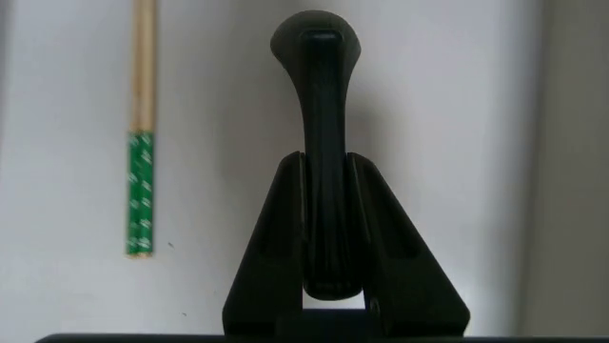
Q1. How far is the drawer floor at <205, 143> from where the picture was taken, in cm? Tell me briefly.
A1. Seen from the camera, the drawer floor at <205, 143> lies at a depth of 19.4 cm.

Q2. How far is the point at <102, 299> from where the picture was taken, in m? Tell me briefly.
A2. The range from the camera to the point at <102, 299> is 0.191 m.

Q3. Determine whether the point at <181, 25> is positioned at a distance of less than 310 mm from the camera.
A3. yes

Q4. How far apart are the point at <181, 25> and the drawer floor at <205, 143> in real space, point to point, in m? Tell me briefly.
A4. The straight-line distance between the point at <181, 25> and the drawer floor at <205, 143> is 0.074 m.

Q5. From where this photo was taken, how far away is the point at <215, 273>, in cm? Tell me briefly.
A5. The distance from the camera to the point at <215, 273> is 19.2 cm.

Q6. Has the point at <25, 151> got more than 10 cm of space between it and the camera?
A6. yes

